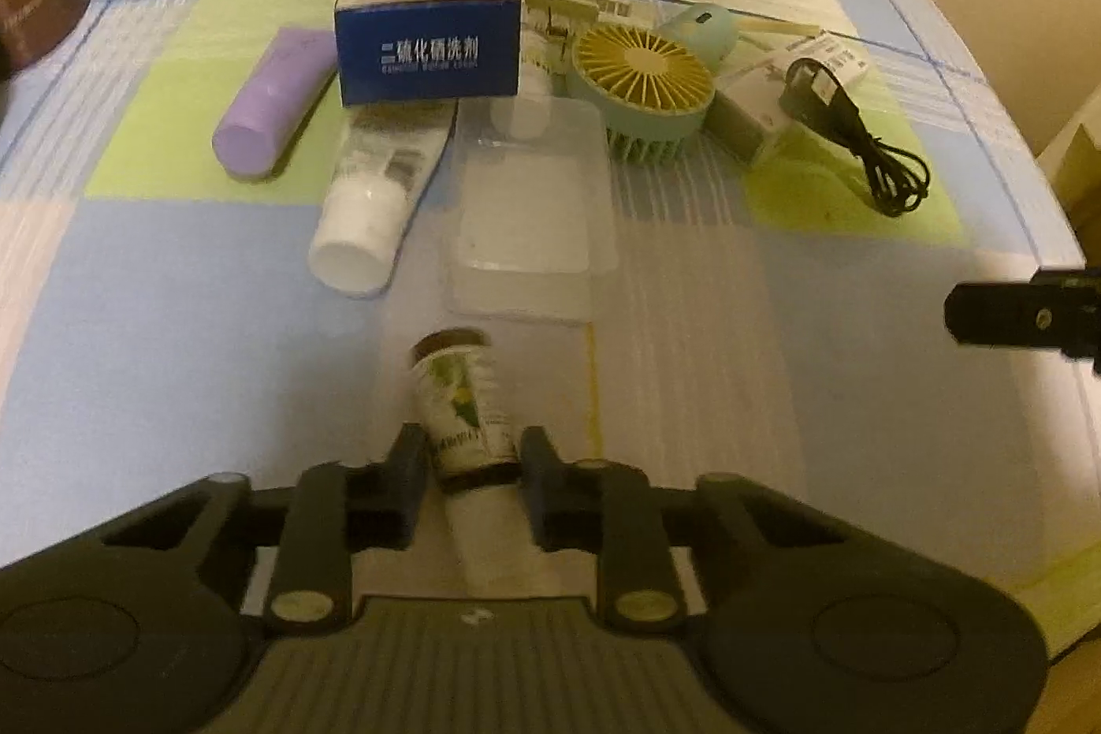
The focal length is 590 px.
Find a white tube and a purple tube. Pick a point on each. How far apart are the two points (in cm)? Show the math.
White tube: at (392, 145), depth ≈ 21.6 cm
Purple tube: at (287, 81), depth ≈ 22.4 cm
Offset in the image plane ≈ 5.7 cm
Depth offset = 22.4 - 21.6 = 0.8 cm
Distance = √(offset in the image plane² + depth offset²) = √(5.7² + 0.8²) = 5.8 cm
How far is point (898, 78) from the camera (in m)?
0.30
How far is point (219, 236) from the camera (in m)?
0.21
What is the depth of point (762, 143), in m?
0.23
